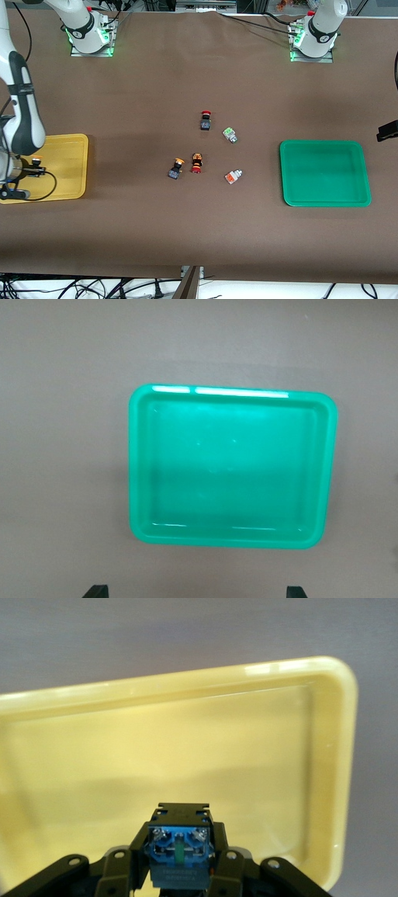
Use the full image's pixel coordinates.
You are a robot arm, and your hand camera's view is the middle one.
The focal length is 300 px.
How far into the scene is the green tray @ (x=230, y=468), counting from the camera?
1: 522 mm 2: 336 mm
1: 522 mm
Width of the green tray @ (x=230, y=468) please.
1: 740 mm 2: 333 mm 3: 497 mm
2: 333 mm
